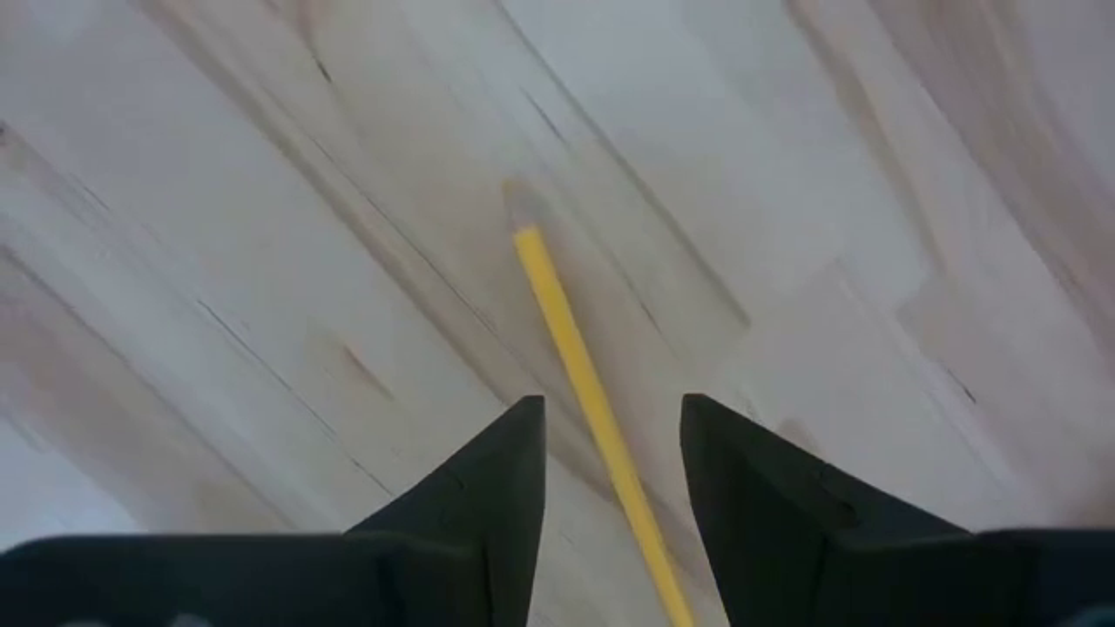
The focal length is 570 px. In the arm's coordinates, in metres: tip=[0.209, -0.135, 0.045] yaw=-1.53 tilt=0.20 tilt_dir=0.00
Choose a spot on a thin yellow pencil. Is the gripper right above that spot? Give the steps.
Thin yellow pencil: pixel (584, 387)
Going straight down, the gripper lands at: (592, 345)
Error right in the picture ≈ -0.001 m
Error up in the picture ≈ -0.012 m
Picture right, in the arm's axes = (cos(yaw), sin(yaw)) = (cos(-1.53), sin(-1.53)) = (0.041, -0.999)
Picture up, in the arm's axes = (-sin(yaw), cos(yaw)) = (0.999, 0.041)
Move = error right · picture right + error up · picture up = -0.001 · (0.041, -0.999) + (-0.012) · (0.999, 0.041) = (-0.012, 0.001) m
Goal = tip + move = (0.209, -0.135) + (-0.012, 0.001) = (0.197, -0.134) m
Distance to move = √((-0.012)² + 0.001²) = 0.012 m
Lined up (within 0.02 m)? 0.012 < 0.02, so yes
